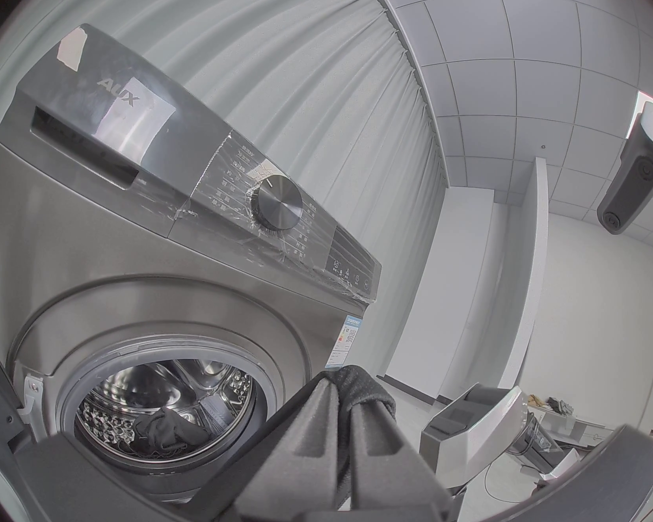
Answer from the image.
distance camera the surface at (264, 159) 0.21 m
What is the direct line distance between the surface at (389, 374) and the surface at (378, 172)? 2.27 m
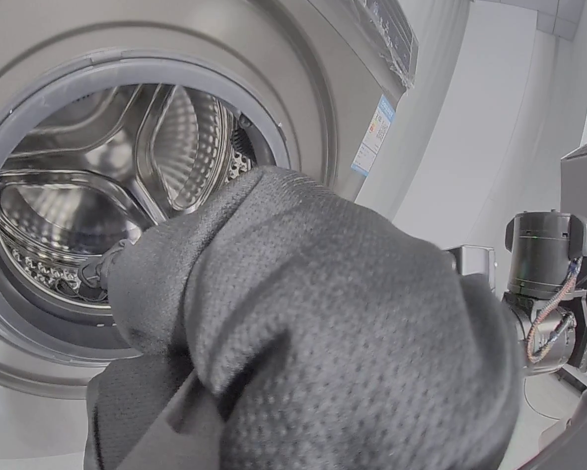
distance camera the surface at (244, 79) 0.18 m
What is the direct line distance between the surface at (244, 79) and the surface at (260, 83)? 0.02 m
